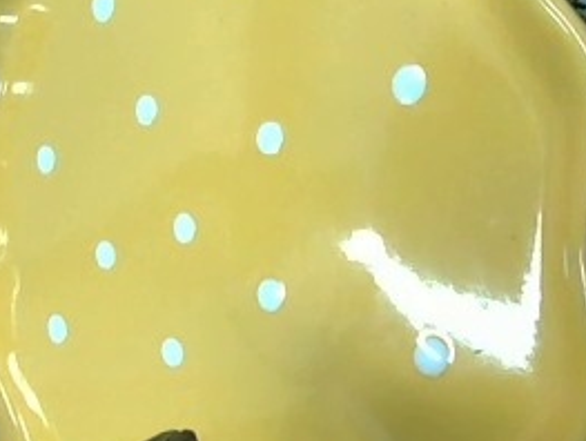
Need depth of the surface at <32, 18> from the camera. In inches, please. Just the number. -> 9.1
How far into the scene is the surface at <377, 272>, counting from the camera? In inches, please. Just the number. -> 6.6
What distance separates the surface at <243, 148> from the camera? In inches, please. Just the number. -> 7.5
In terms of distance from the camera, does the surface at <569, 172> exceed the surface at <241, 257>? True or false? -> false
